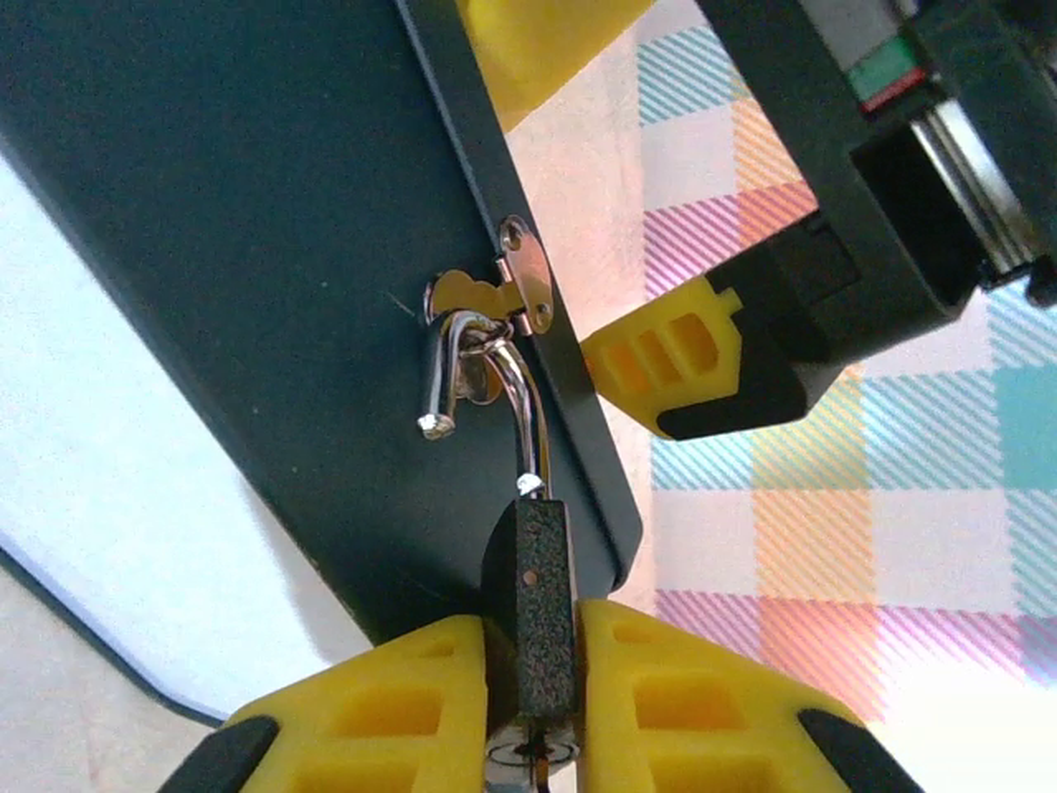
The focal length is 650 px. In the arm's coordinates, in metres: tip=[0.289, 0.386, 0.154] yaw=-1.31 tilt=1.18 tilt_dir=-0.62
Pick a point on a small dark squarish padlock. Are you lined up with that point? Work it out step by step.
Small dark squarish padlock: at (532, 585)
Going straight down, the gripper lands at: (33, 593)
Gap right in the picture: about -0.013 m (measured in the arm's xy plane; from this camera angle, the point appears right of the landing spot)
Gap up in the picture: about 0.010 m
Picture right, in the arm's axes = (cos(yaw), sin(yaw)) = (cos(-1.31), sin(-1.31)) = (0.258, -0.966)
Picture up, in the arm's axes = (-sin(yaw), cos(yaw)) = (0.966, 0.258)
Move = gap right * picture right + gap up * picture up = -0.013 * (0.258, -0.966) + 0.010 * (0.966, 0.258) = (0.006, 0.015) m
Goal = tip + move = (0.289, 0.386) + (0.006, 0.015) = (0.295, 0.401) m
Distance to move = sqrt(0.006^2 + 0.015^2) = 0.016 m
Lined up (within 0.02 m)? 0.016 < 0.02, so yes
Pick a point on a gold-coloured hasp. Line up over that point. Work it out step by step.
Gold-coloured hasp: at (524, 278)
Going straight down, the gripper lands at: (33, 593)
Gap right in the picture: about 0.012 m
Gap up in the picture: about 0.061 m
Picture right, in the arm's axes = (cos(yaw), sin(yaw)) = (cos(-1.31), sin(-1.31)) = (0.258, -0.966)
Picture up, in the arm's axes = (-sin(yaw), cos(yaw)) = (0.966, 0.258)
Move = gap right * picture right + gap up * picture up = 0.012 * (0.258, -0.966) + 0.061 * (0.966, 0.258) = (0.062, 0.004) m
Goal = tip + move = (0.289, 0.386) + (0.062, 0.004) = (0.351, 0.390) m
Distance to move = sqrt(0.062^2 + 0.004^2) = 0.062 m
Lined up before moving (within 0.02 m)? 0.062 >= 0.02, so no
